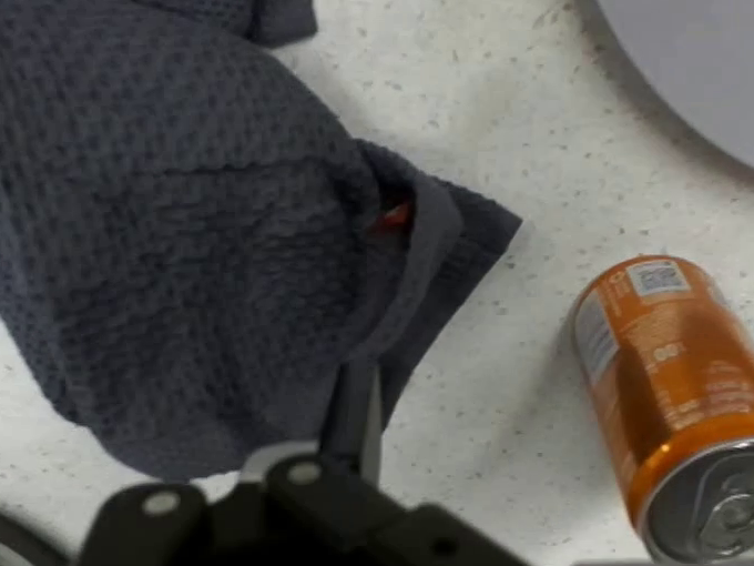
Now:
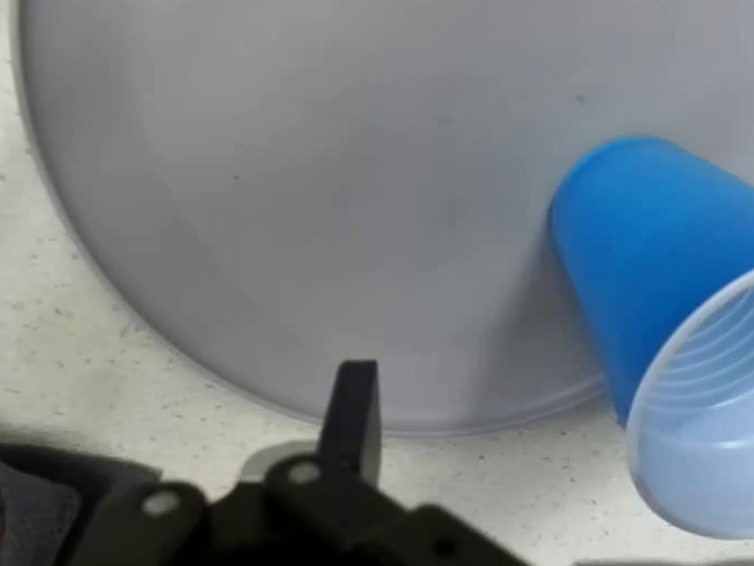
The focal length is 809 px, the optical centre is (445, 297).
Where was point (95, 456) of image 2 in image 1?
[457, 187]
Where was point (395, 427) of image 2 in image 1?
out of view
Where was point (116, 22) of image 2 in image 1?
out of view
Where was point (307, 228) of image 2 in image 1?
out of view
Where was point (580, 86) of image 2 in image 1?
out of view
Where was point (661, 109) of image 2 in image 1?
out of view
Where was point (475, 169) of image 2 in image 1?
out of view
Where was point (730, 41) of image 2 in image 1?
out of view
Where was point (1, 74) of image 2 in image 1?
out of view
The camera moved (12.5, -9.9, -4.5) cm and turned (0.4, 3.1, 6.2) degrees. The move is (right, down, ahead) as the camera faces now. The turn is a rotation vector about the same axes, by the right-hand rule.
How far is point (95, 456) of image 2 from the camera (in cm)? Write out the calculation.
In image 1: (457, 187)
Lens distortion: small
Without the rotation = (457, 187) rotated by (-0.4, -3.1, -6.2) degrees = (402, 194)
Shift in x = 402 - 95 = 307 px
Pixels from centre = 402 - 445 = -43 px
Depth = (focal length * move right - pixels from centre * move ahead) / shift = (809 * 12.5 - (-43) * (-4.5)) / 307 = (10112.5 - 193.5) / 307 = 9919 / 307 = 32.3 cm
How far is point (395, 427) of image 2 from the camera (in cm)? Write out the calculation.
In image 1: out of view, so can't triangulate
Depth by eye: about 32.2 cm
